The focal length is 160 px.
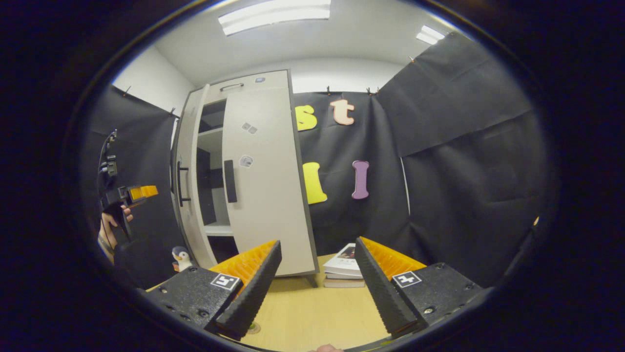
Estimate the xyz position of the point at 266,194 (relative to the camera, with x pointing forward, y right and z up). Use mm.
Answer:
(495, -153, -55)

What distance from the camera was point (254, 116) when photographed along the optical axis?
51.4cm

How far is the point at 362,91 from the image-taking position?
1.172 metres

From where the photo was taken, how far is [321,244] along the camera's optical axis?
3.315 feet

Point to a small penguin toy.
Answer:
(180, 256)

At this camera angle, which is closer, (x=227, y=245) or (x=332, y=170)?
(x=227, y=245)

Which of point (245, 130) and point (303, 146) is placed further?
point (303, 146)

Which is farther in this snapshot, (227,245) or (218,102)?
(227,245)

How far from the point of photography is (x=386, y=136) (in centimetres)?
105.6

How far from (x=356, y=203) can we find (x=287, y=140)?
28.86 inches

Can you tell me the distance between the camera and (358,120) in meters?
1.092

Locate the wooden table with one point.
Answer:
(312, 313)

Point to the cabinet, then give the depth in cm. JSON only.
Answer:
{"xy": [254, 78], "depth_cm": 53.8}

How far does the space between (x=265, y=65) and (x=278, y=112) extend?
166.2 cm

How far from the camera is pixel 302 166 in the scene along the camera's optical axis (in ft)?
1.731

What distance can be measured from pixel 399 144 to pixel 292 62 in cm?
148.8

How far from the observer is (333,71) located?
48.51 inches

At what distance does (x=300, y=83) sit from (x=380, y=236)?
162.1cm

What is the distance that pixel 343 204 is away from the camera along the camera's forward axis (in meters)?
1.026

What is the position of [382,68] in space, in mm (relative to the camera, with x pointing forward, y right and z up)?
(1261, 818, 1494)
